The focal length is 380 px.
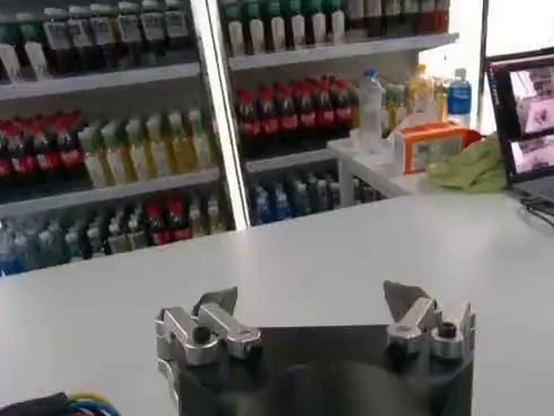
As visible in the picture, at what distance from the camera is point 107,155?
1308 millimetres

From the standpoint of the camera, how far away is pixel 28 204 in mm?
1280

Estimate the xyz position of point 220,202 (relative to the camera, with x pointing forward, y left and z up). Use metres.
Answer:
(1.473, 0.216, 0.019)

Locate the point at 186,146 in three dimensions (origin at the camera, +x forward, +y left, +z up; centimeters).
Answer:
(134.1, 31.5, 21.5)

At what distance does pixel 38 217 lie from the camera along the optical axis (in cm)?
151.2

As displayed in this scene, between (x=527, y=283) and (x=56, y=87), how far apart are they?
1351 millimetres

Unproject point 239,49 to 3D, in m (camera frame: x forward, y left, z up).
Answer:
(1.299, 0.126, 0.542)

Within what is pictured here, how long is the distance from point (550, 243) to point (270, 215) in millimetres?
1040

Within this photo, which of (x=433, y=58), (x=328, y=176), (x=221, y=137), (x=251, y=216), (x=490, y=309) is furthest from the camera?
(x=433, y=58)

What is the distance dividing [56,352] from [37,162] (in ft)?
3.486

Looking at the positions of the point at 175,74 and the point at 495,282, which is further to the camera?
the point at 175,74

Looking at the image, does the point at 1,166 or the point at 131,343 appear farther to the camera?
the point at 1,166

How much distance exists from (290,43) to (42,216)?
3.797 ft

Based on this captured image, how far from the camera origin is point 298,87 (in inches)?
57.29

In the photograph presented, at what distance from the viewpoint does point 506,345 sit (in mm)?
331

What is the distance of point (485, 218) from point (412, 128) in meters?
0.346

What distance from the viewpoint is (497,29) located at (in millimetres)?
2024

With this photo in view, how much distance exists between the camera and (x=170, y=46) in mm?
1286

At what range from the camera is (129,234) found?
54.21 inches

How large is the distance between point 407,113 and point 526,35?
1.296 meters

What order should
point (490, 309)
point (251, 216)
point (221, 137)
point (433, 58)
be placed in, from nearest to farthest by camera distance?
1. point (490, 309)
2. point (221, 137)
3. point (251, 216)
4. point (433, 58)

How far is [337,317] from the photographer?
40.6 cm

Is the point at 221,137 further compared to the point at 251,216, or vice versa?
the point at 251,216
